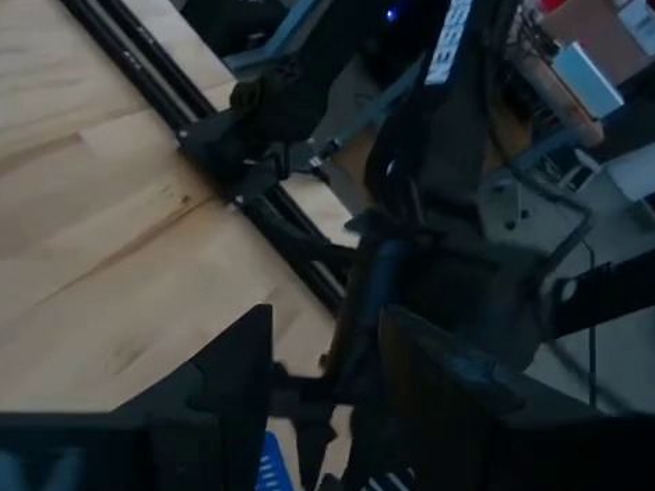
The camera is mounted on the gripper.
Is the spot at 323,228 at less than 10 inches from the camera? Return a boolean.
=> false
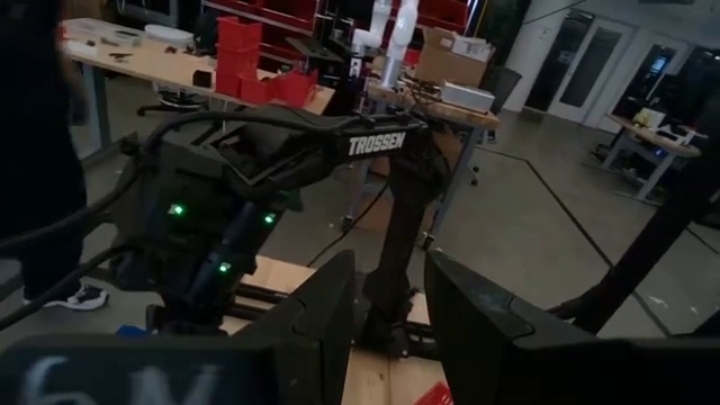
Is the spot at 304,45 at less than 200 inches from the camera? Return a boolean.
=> true
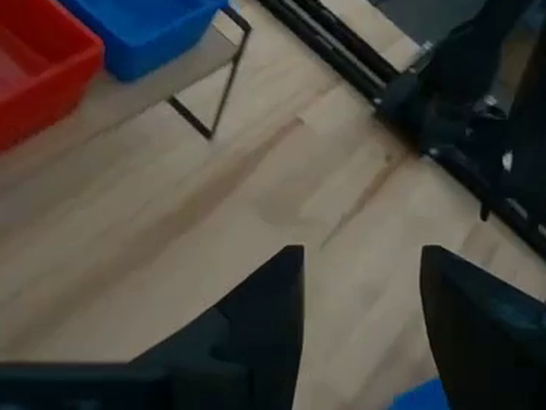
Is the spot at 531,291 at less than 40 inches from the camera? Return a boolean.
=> true
